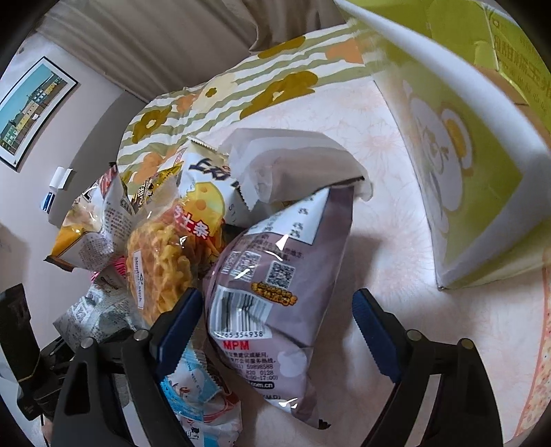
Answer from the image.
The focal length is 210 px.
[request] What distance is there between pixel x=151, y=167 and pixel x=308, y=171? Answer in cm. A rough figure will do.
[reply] around 91 cm
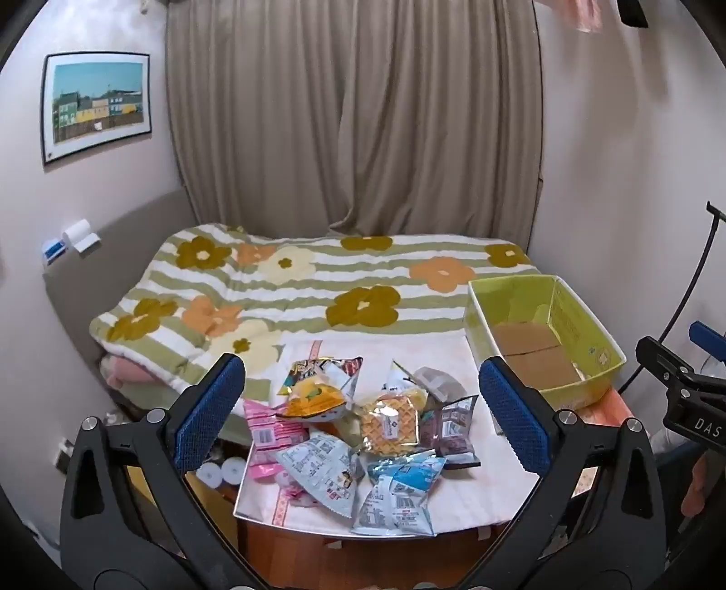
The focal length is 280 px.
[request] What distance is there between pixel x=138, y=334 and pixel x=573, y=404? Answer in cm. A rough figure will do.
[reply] around 119 cm
